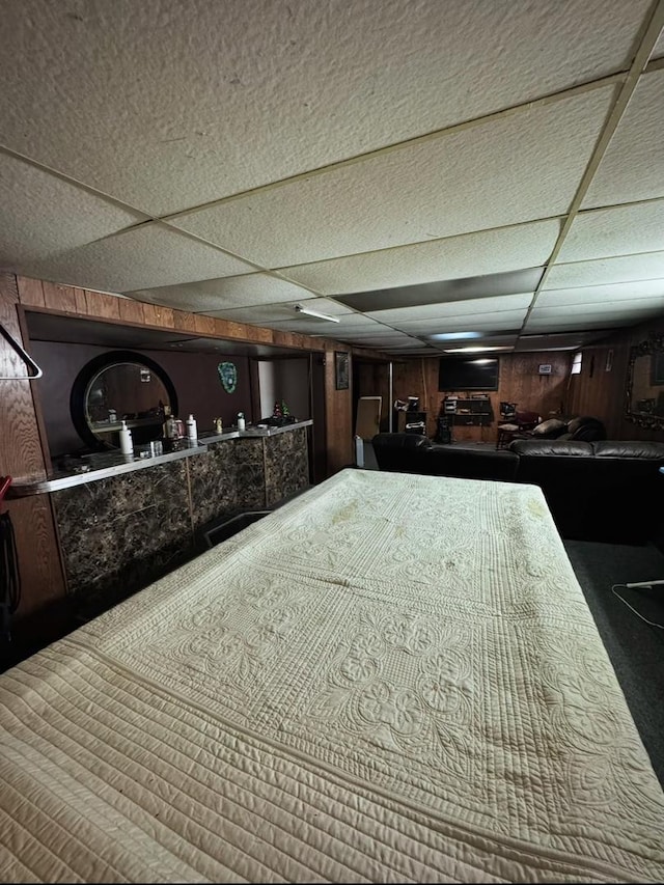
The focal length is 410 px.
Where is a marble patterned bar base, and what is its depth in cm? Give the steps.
Location: (168, 512)
Edge pixels: (64, 563), (307, 443)
Span in the image = sqrt((307 - 64)**2 + (563 - 443)**2) = 271 px
Physical span ~ 146.4 cm
Distance = focal length * physical span / span in the image = 410 * 146.4 / 271 = 221.5 cm
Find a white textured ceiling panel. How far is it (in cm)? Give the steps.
Location: (418, 190)
Edge pixels: (175, 224), (596, 140)
Span in the image = sqrt((596 - 175)**2 + (224 - 140)**2) = 429 px
Physical span ~ 111.6 cm
Distance = focal length * physical span / span in the image = 410 * 111.6 / 429 = 106.7 cm
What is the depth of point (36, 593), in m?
1.607
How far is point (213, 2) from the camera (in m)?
0.687
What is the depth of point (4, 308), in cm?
148.1
